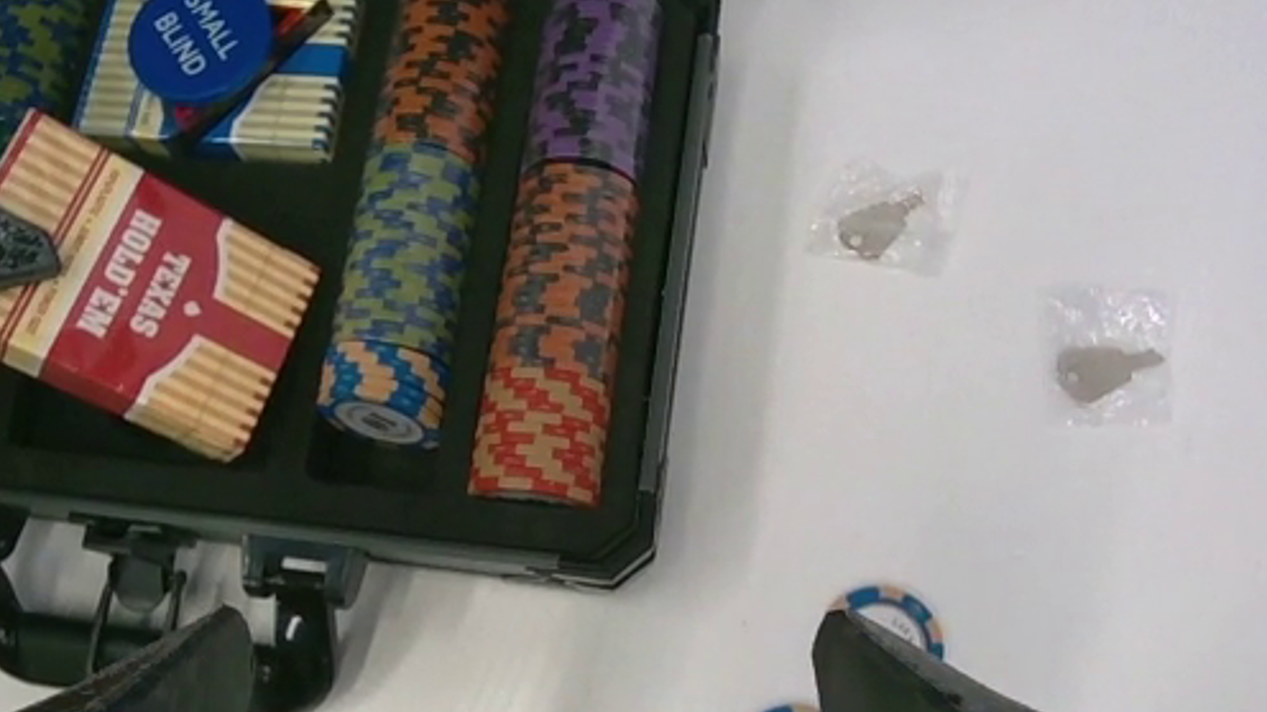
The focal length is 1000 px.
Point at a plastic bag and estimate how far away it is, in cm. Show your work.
Location: (1107, 335)
Edge pixels: (1048, 356), (1168, 356)
Apparent size = 1168 - 1048 = 120 px
Real size ≈ 4.0 cm
Depth = focal length · real size / apparent size = 1000 · 4.0 / 120 = 33.3 cm
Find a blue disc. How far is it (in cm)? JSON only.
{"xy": [197, 42], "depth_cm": 32.4}
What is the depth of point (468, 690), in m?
0.34
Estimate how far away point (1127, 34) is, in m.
0.37
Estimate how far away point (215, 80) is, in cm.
31.9
